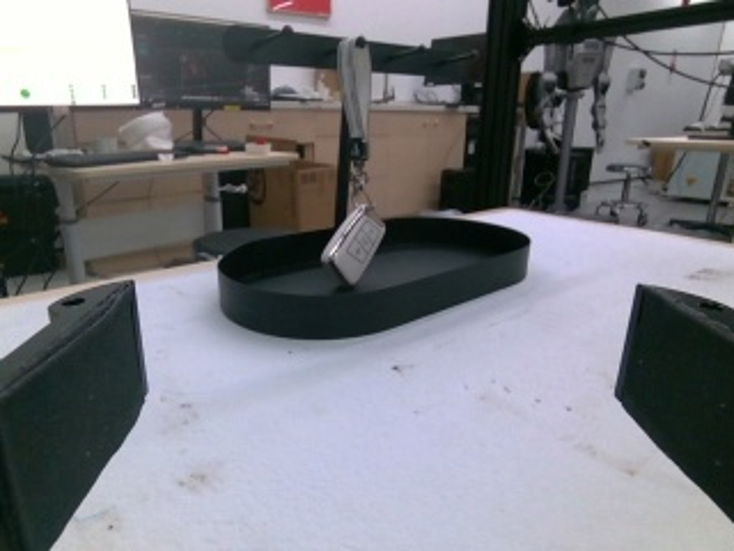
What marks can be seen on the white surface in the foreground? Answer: The white surface has scattered brownish smudges and small dark specks.
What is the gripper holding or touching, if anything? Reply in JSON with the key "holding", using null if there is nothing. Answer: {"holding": null}
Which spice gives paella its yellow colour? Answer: Saffron
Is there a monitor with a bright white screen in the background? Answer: Yes, at the upper left.
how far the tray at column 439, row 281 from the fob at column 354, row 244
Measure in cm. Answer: approx. 8 centimeters
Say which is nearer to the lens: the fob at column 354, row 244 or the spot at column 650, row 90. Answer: the fob at column 354, row 244
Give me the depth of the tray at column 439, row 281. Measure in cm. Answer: approx. 35 centimeters
